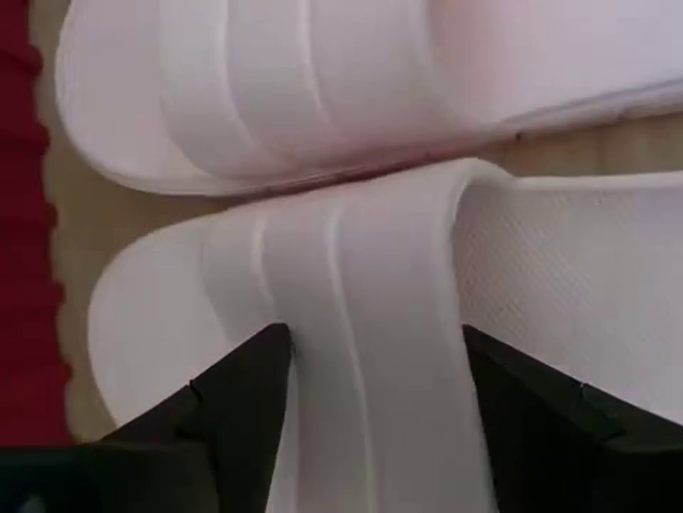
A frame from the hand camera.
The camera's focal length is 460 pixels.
| point (x=564, y=362) distance to camera (centimetres) | 11.0 |
| point (x=655, y=157) distance from lens (centimetres) | 10.9 |
| camera depth of point (x=229, y=480) (centimetres) | 6.5 |
